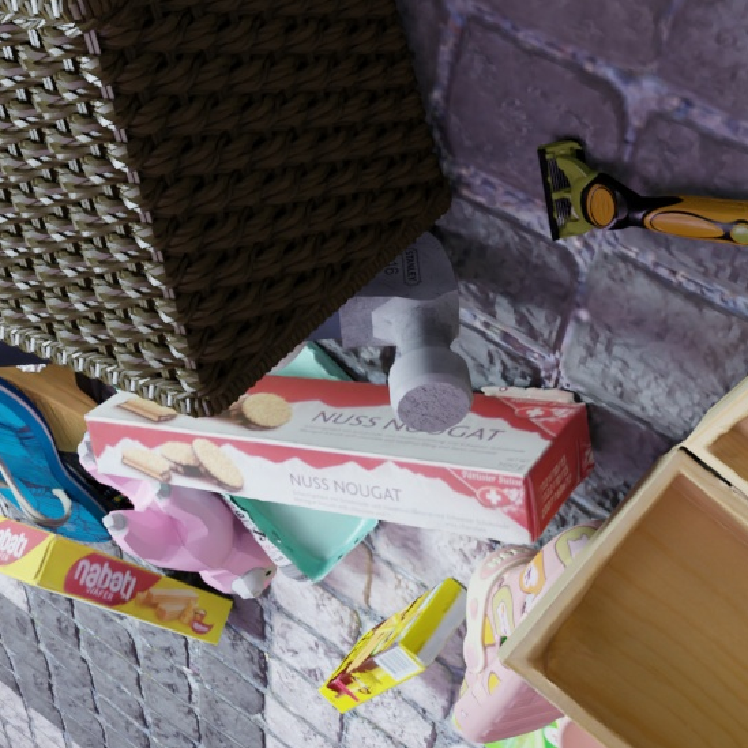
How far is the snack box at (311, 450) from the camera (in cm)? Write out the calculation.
Edge pixels: (90, 441), (593, 466)
True span ≈ 26.6 cm
Apparent span = √((593 − 90)² + (466 − 441)²) = 504 px
Focal length ≈ 1250 px
Depth = focal length × true span / apparent span = 1250 × 26.6 / 504 = 66.0 cm
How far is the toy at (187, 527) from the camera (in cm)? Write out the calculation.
Edge pixels: (86, 470), (267, 556)
True span ≈ 13.9 cm
Apparent span = √((267 − 86)² + (556 − 470)²) = 200 px
Depth = focal length × true span / apparent span = 1250 × 13.9 / 200 = 86.9 cm
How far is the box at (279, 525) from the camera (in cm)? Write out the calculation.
Edge pixels: (308, 343), (306, 582)
True span ≈ 14.5 cm
Apparent span = √((308 − 306)² + (582 − 343)²) = 239 px
Depth = focal length × true span / apparent span = 1250 × 14.5 / 239 = 75.8 cm
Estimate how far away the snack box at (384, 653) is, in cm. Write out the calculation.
Edge pixels: (322, 696), (466, 599)
True span ≈ 11.5 cm
Apparent span = √((466 − 322)² + (696 − 599)²) = 174 px
Depth = focal length × true span / apparent span = 1250 × 11.5 / 174 = 82.6 cm
